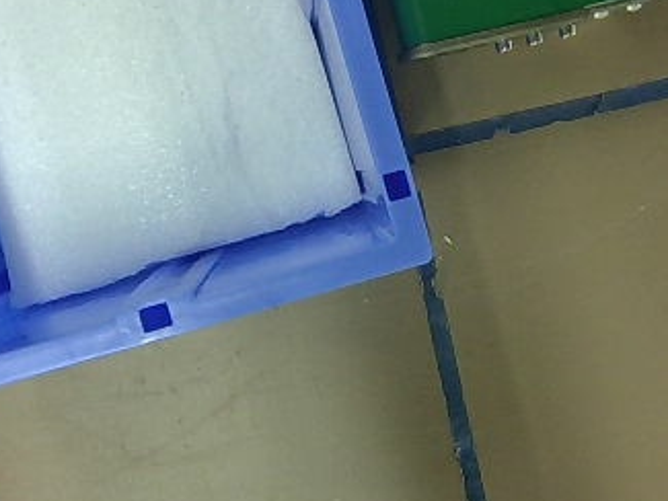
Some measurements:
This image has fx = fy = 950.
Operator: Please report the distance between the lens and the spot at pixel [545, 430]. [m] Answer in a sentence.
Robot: From the lens, the spot at pixel [545, 430] is about 0.489 meters away.
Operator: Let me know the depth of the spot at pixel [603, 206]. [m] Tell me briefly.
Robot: The spot at pixel [603, 206] sits 0.478 meters from the camera.
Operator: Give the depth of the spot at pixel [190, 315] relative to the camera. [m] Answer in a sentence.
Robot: The image puts the spot at pixel [190, 315] at a depth of 0.331 meters.
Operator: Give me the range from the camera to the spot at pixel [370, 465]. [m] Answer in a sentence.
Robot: The distance from the camera to the spot at pixel [370, 465] comes out to 0.487 meters.
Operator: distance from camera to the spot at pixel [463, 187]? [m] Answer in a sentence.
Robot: From the lens, the spot at pixel [463, 187] is about 0.474 meters away.
